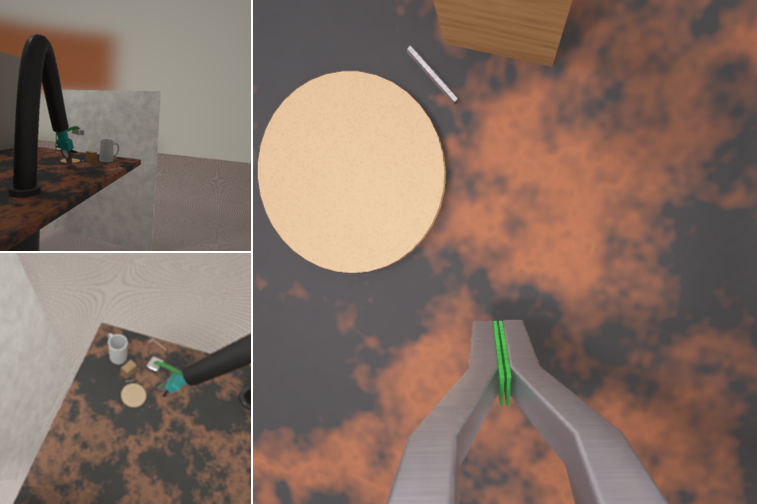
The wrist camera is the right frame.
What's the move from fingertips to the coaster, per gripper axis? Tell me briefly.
6.8 centimeters left, 5.8 centimeters up and 4.7 centimeters forward in the hand's frame.
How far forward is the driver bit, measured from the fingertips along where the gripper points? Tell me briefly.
6.1 centimeters ahead.
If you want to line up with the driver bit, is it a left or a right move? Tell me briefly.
Should be left.
